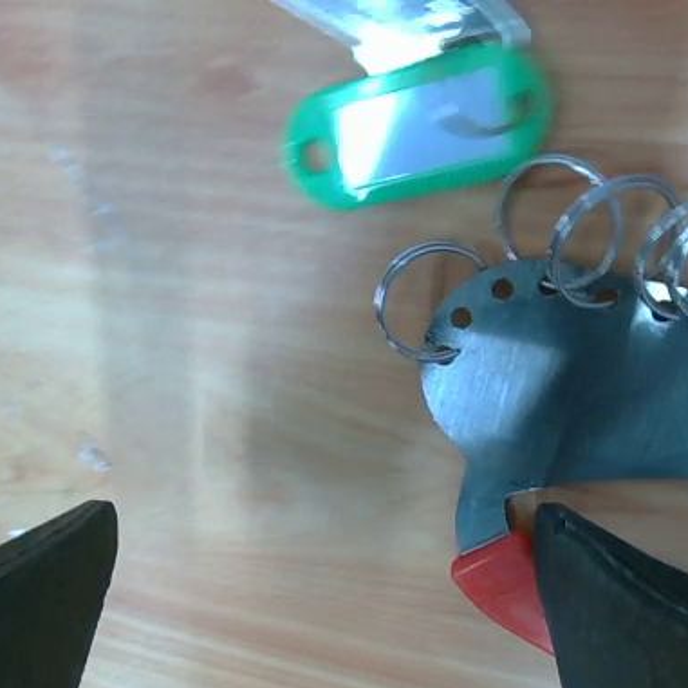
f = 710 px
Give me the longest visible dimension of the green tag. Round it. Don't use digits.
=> Five centimetres.
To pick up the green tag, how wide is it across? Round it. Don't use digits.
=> Two centimetres.
